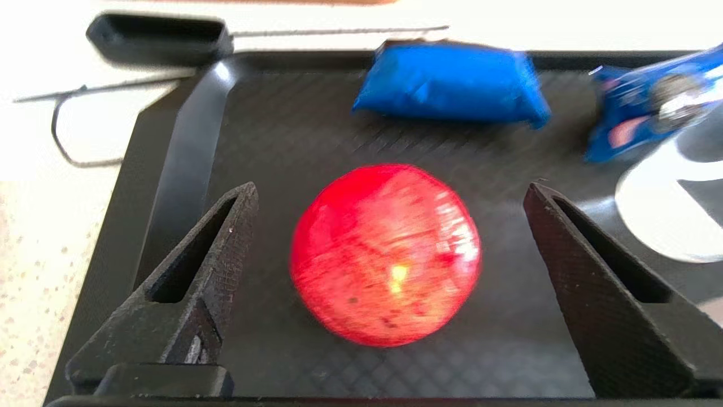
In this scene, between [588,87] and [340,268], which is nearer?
[340,268]

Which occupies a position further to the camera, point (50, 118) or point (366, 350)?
point (50, 118)

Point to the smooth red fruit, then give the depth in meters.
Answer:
[385, 253], 0.131 meters

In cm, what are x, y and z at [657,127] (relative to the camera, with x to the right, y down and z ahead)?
(16.2, -4.2, 19.9)

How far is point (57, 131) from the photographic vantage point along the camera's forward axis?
0.870 ft

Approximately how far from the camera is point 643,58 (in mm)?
249

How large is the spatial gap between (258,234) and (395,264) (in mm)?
112

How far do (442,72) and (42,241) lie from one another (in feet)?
0.880

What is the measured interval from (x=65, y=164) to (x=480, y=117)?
0.282 meters

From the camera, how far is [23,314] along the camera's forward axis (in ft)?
0.702

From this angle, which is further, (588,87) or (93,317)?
(588,87)

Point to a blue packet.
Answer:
(452, 82)

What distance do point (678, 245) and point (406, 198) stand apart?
165 mm

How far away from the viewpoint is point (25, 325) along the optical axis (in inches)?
8.33

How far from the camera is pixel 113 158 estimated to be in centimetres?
25.7

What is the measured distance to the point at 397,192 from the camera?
0.464ft

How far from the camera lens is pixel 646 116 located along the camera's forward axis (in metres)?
0.200

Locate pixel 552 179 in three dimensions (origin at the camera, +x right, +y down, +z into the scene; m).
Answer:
(0.118, -0.015, 0.227)

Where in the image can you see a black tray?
(169, 147)

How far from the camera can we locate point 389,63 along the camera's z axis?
0.695ft
